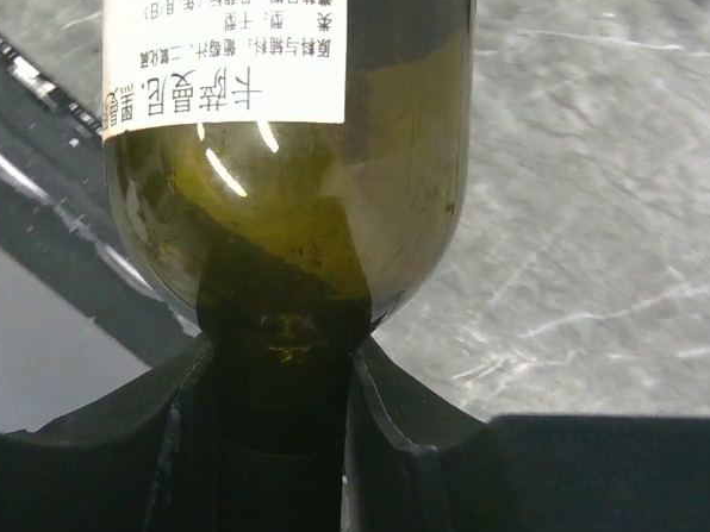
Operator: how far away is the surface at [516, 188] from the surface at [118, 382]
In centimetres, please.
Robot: 31.2
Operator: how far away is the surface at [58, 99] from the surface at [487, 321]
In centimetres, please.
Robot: 32.4
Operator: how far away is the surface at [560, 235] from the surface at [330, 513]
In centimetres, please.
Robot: 27.5
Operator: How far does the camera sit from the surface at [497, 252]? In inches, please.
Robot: 13.8
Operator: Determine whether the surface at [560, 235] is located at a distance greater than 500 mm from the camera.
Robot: No.
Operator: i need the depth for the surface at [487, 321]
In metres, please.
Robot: 0.363
